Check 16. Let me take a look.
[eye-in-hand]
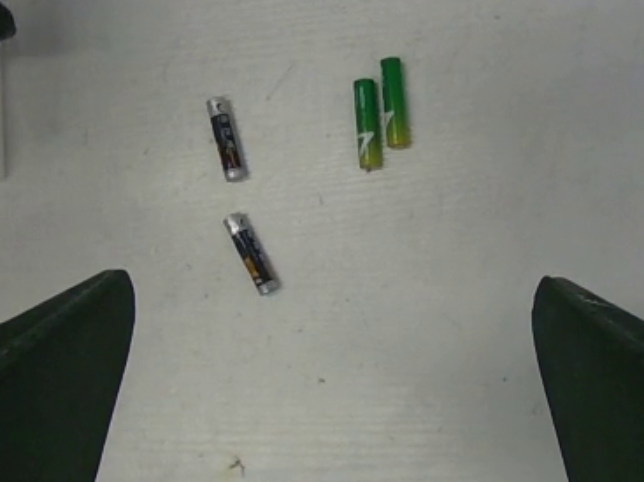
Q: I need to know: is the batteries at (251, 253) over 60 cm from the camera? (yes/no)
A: No.
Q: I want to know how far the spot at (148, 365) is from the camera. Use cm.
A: Approx. 36.1 cm.
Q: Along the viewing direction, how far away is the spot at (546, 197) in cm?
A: Approx. 31.9 cm.
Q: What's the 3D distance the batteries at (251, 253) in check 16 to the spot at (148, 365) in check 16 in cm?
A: Approx. 8.2 cm.
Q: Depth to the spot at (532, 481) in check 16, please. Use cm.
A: Approx. 32.1 cm.
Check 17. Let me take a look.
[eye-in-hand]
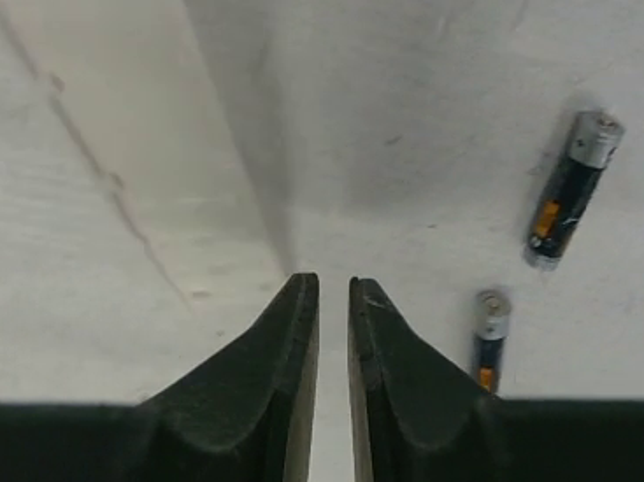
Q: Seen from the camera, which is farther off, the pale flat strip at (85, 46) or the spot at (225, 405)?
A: The pale flat strip at (85, 46).
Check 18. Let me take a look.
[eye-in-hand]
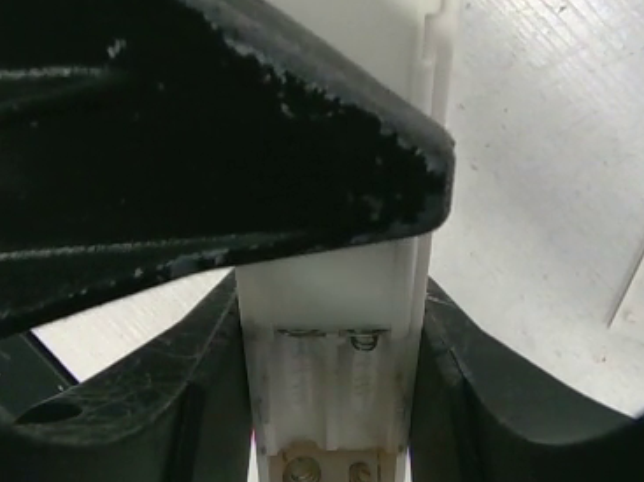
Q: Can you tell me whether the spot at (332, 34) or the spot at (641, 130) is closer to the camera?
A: The spot at (332, 34).
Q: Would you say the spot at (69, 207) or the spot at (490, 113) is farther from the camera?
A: The spot at (490, 113).
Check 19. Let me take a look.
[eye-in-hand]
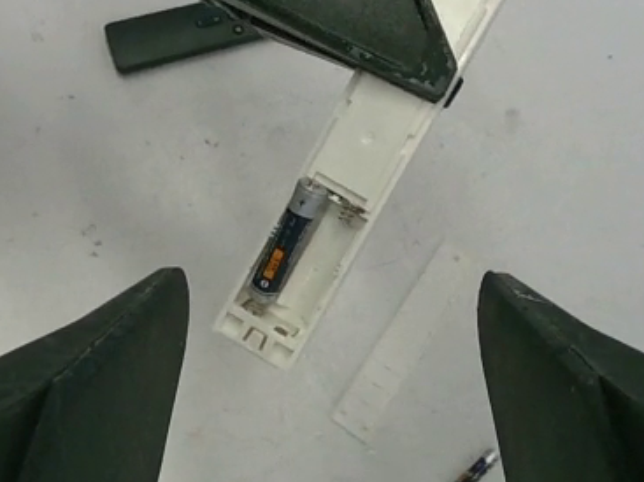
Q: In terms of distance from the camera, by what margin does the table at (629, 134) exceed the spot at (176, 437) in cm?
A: Approx. 12.1 cm.
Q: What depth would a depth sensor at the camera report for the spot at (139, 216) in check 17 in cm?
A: Approx. 16.6 cm.
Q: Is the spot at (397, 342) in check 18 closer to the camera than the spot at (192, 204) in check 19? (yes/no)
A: Yes.
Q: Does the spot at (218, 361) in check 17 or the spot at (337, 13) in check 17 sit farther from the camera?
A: The spot at (337, 13) in check 17.
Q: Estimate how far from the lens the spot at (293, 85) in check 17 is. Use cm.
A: Approx. 14.5 cm.
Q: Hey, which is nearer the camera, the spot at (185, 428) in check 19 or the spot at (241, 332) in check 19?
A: The spot at (241, 332) in check 19.
